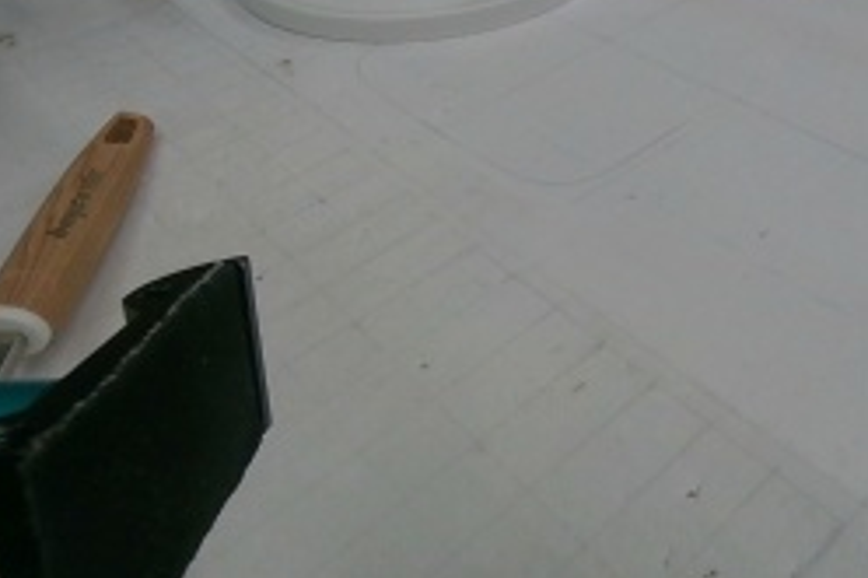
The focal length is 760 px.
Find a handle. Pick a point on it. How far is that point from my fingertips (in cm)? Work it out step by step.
Where the fingertips would meet: at (591, 299), depth ≈ 11.2 cm
Handle: at (33, 292), depth ≈ 21.5 cm
Ahead = object depth - fingertip depth = 21.5 - 11.2 = 10.3 cm
Right of the fingertips ≈ -15.0 cm
Down from the fingertips ≈ 0.4 cm
Straight-line distance = √(ahead² + right² + down²) = √(10.3² + (-15.0)² + 0.4²) = 18.2 cm
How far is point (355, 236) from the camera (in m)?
0.26
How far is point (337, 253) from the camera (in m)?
0.25
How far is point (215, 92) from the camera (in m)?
0.33
